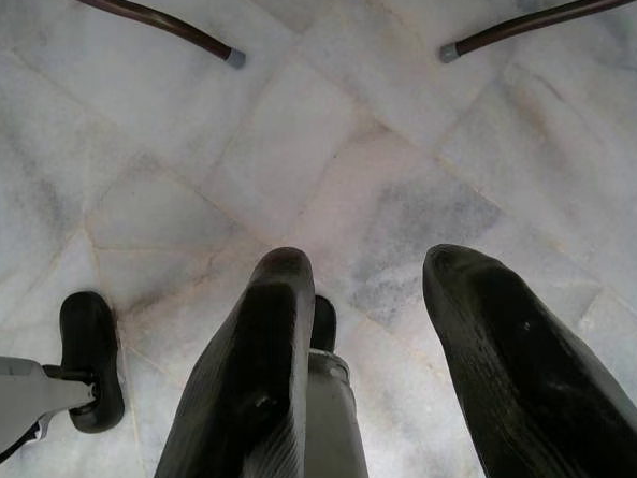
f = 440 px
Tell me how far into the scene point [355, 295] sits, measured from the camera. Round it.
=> Depth: 25 inches.
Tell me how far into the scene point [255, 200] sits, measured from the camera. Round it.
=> Depth: 26 inches.
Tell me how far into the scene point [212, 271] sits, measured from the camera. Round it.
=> Depth: 25 inches.
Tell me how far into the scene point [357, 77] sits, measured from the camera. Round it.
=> Depth: 26 inches.
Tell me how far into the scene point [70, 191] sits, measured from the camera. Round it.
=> Depth: 26 inches.
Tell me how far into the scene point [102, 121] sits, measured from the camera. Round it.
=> Depth: 26 inches.
